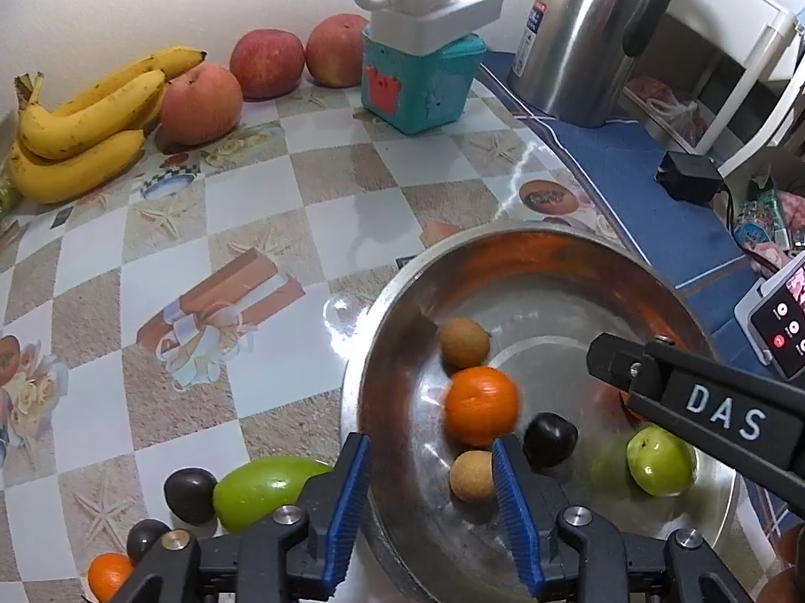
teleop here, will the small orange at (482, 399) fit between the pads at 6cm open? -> yes
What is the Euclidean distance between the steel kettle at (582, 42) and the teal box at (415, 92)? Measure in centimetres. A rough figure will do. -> about 20cm
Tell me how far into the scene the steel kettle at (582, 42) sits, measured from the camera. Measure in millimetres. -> about 268mm
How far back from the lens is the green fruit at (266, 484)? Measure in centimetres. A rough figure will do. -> about 13cm
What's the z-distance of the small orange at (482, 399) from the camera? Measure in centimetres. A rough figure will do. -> about 17cm
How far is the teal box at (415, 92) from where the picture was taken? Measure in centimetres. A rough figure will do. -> about 24cm
